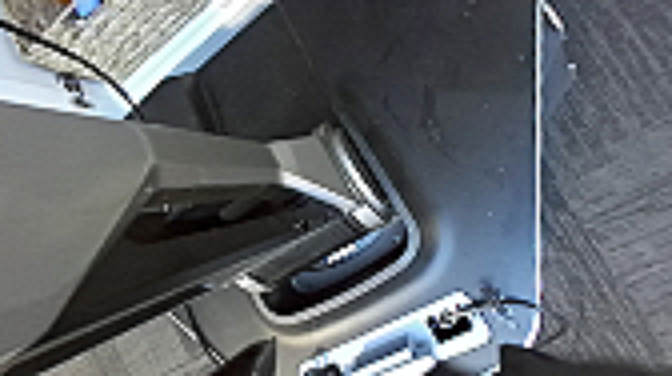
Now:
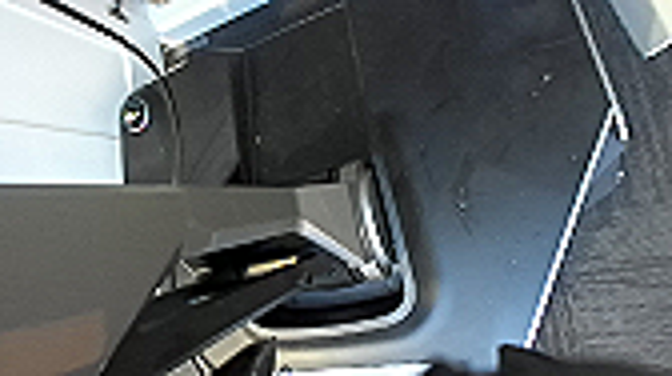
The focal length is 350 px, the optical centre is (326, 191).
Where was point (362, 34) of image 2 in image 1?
[297, 17]
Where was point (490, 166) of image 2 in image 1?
[448, 91]
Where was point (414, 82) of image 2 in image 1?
[356, 42]
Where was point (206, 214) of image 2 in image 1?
[172, 147]
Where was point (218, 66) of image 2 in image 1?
[175, 92]
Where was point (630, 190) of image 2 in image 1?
[593, 93]
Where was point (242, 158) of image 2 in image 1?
hidden
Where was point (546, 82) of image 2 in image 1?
[473, 0]
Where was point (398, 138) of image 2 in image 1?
[357, 96]
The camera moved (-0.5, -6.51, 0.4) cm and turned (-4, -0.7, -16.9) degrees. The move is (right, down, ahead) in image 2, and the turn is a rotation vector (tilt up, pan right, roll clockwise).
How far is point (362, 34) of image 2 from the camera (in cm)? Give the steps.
Same point in image 1: (297, 17)
Lens distortion: small
Without the rotation = (297, 17) rotated by (4, 0.7, 16.9) degrees = (358, -15)
Disparity in y = -15 - 34 = -49 px
Pixels from centre = -15 - 191 = -206 px
Depth = (focal length * move down - pixels from centre * move ahead) / disparity = (350 * (-6.51) - (-206) * 0.4) / (-49) = (-2278.5 - (-82.4)) / (-49) = -2196.1 / (-49) = 44.8 cm
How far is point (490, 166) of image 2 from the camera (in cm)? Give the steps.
Same point in image 1: (448, 91)
Lens distortion: small
Without the rotation = (448, 91) rotated by (4, 0.7, 16.9) degrees = (483, 106)
Disparity in y = 106 - 166 = -60 px
Pixels from centre = 106 - 191 = -85 px
Depth = (focal length * move down - pixels from centre * move ahead) / disparity = (350 * (-6.51) - (-85) * 0.4) / (-60) = (-2278.5 - (-34)) / (-60) = -2244.5 / (-60) = 37.4 cm
